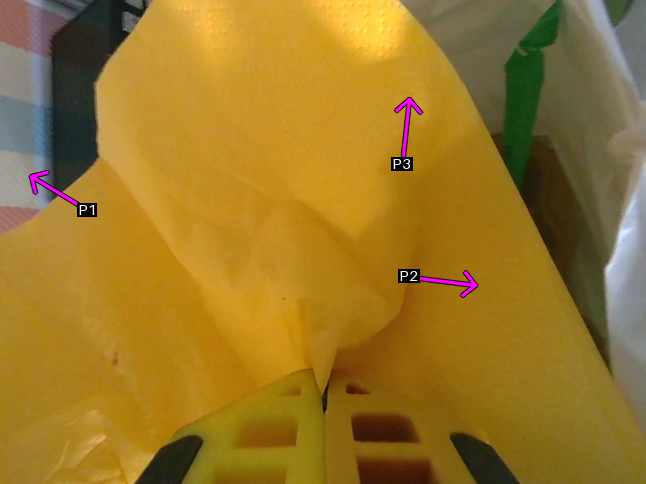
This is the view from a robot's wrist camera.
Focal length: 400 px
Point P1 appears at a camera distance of 633 mm.
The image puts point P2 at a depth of 97 mm.
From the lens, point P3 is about 95 mm away.
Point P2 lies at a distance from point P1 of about 742 mm.
